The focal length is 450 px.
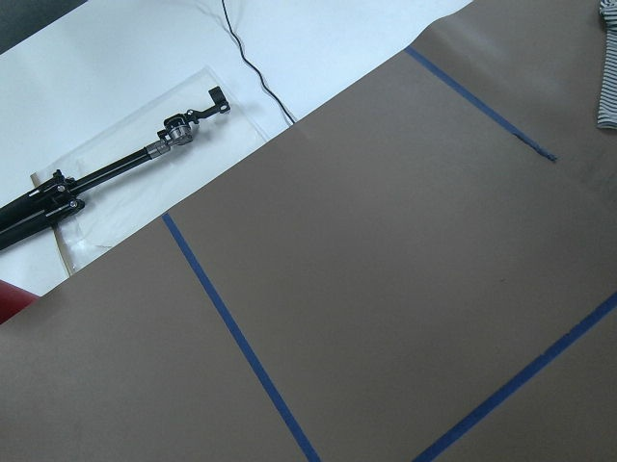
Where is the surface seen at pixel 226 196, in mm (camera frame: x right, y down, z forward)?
(-107, -48, 578)

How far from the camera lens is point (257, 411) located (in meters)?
0.46

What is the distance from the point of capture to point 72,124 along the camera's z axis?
0.83 metres

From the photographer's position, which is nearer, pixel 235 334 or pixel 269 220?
pixel 235 334

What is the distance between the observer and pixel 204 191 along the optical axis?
58.8 centimetres

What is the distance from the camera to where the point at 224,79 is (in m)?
0.81

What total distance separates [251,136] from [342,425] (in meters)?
0.48

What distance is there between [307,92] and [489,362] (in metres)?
0.52

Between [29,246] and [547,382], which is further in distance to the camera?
[29,246]

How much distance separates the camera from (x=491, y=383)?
43.0cm

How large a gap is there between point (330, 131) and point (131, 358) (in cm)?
36.9

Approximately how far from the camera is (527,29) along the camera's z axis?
603mm

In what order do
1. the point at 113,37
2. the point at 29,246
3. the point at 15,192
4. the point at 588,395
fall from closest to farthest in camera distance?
the point at 588,395 < the point at 29,246 < the point at 15,192 < the point at 113,37

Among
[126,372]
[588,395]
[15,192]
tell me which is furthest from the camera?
[15,192]

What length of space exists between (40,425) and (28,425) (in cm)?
1.5

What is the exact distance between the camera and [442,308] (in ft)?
1.54

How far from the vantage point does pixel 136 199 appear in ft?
2.40

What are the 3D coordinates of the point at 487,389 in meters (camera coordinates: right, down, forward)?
(0.170, 0.149, 0.428)

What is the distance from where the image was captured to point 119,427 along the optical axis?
47.7 centimetres

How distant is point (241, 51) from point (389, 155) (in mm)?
431

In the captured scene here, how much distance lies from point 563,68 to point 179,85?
2.036 ft

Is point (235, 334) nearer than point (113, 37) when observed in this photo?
Yes

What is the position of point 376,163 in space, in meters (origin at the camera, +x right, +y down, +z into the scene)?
(0.084, -0.088, 0.559)
